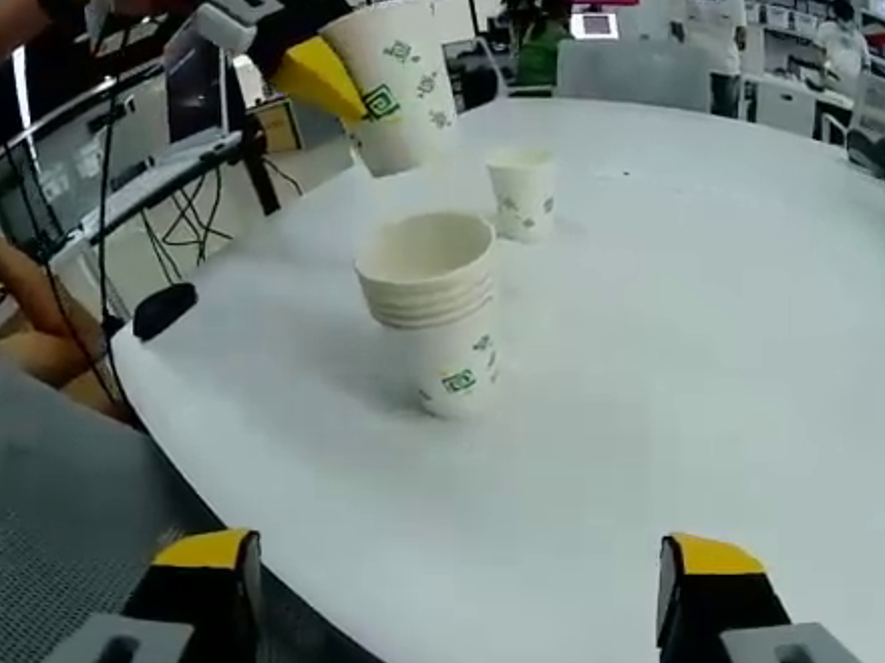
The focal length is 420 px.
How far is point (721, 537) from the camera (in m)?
0.172
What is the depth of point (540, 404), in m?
0.266
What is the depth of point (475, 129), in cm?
84.9
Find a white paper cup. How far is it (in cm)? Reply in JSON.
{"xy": [523, 175], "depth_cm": 36.9}
